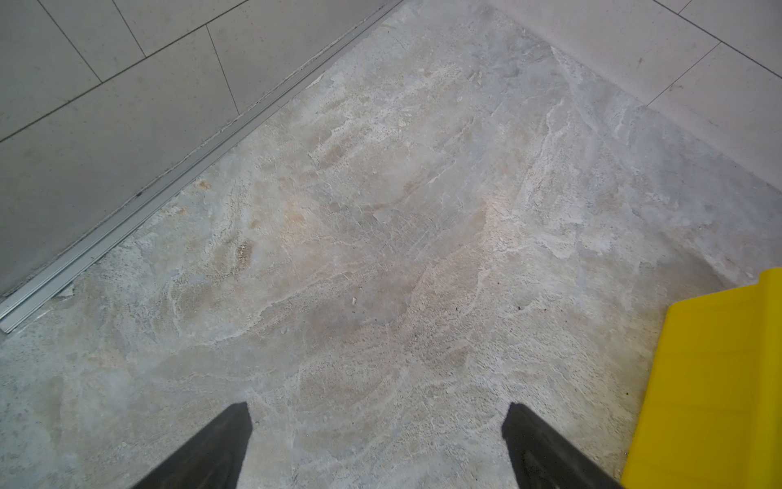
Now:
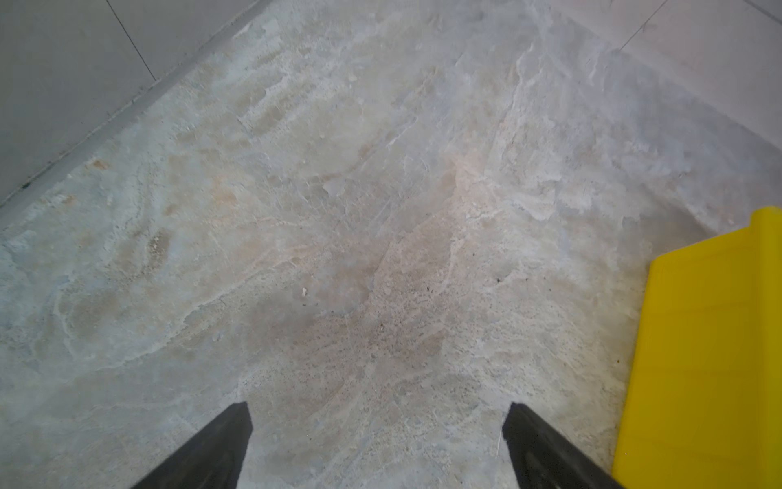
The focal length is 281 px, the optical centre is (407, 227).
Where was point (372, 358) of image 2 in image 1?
[406, 363]
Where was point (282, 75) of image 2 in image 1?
[345, 119]
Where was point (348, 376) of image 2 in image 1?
[386, 375]
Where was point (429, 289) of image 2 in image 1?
[457, 309]
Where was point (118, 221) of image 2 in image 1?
[215, 231]
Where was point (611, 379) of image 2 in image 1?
[619, 409]
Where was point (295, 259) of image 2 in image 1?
[348, 273]
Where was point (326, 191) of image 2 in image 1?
[376, 218]
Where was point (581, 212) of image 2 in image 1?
[599, 254]
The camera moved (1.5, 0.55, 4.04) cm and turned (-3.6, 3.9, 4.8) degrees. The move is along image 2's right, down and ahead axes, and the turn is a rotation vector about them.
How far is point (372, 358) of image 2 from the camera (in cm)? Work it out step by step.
Match in image 1: (406, 363)
Lens distortion: small
Corrected for the turn = (406, 363) rotated by (3.6, -3.9, -4.8) degrees = (398, 342)
Shift in x = 398 - 372 = 26 px
Pixels from centre = 398 - 407 = -9 px
Depth = (focal length * move right - pixels from centre * move ahead) / shift = (281 * 1.5 - (-9) * 4.04) / 26 = (421.5 - (-36.36)) / 26 = 457.86 / 26 = 17.6 cm
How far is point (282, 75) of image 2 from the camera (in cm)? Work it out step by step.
Match in image 1: (345, 119)
Lens distortion: small, but non-square pixels can throw off triangulation
Depth: about 24.6 cm
